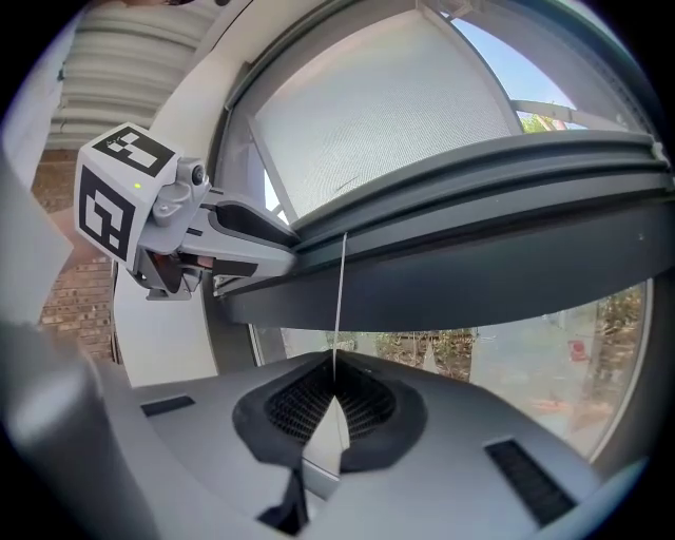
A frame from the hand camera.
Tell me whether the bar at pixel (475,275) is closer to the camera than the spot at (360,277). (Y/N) Y
